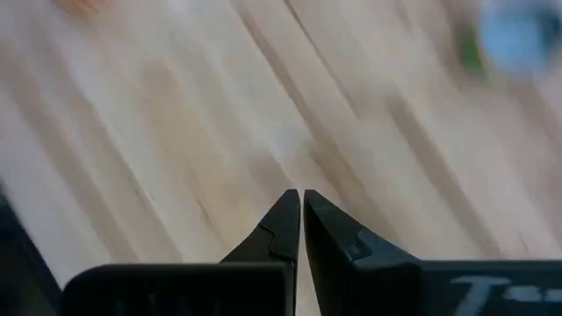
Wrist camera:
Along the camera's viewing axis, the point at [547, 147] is 25.2 centimetres out.
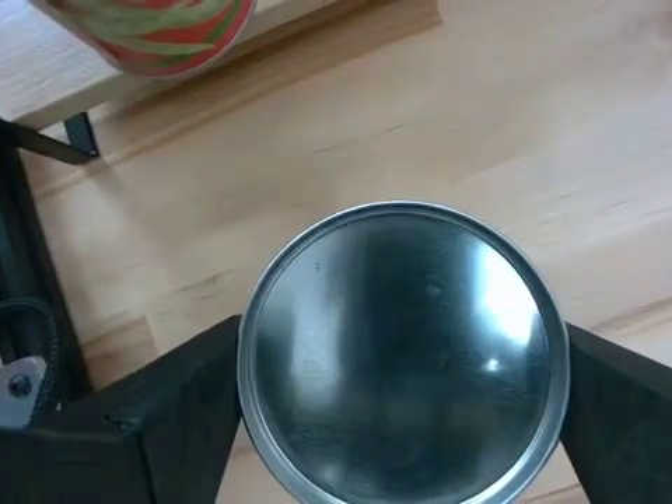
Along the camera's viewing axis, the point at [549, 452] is 8.2 centimetres out.
